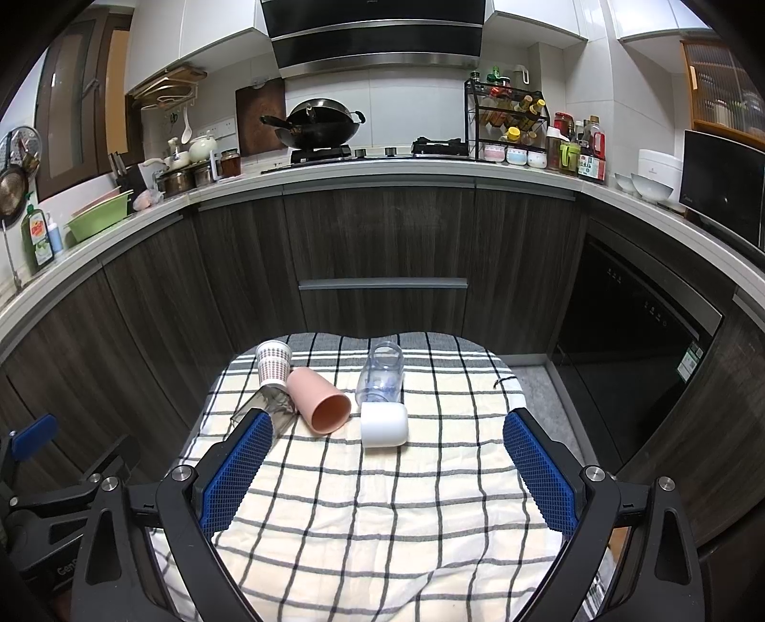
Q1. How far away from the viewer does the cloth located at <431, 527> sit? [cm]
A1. 31.1 centimeters

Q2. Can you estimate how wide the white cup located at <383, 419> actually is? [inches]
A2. 2.6 inches

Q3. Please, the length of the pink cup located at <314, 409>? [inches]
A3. 4.8 inches

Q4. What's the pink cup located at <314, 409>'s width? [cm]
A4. 6.7 centimeters

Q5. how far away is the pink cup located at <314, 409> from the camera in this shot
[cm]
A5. 40.6 centimeters

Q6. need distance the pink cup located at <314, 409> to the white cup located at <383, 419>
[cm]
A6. 10.1 centimeters

